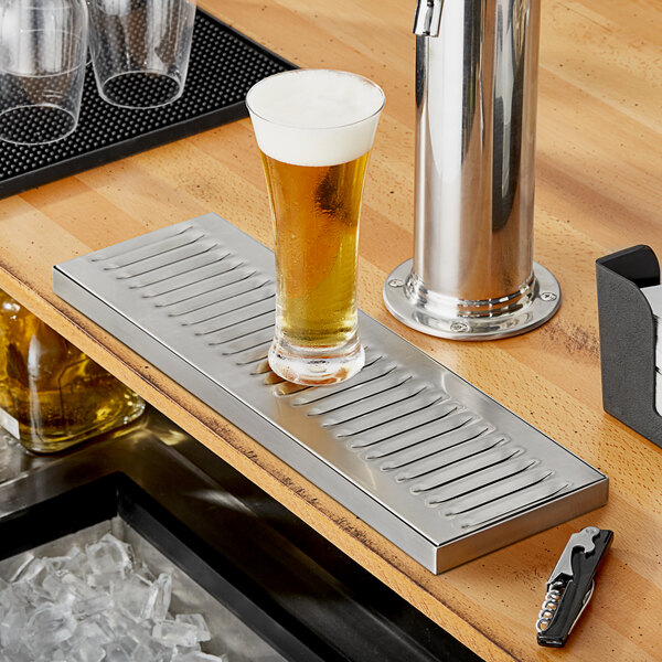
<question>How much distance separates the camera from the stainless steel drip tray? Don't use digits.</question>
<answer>One hundred thirteen centimetres</answer>
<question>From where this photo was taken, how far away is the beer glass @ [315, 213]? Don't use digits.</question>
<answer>One hundred ten centimetres</answer>
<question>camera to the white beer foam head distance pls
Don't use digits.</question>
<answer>One hundred nine centimetres</answer>
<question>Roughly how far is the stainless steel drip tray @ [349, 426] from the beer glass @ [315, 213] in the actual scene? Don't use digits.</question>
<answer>Thirteen centimetres</answer>
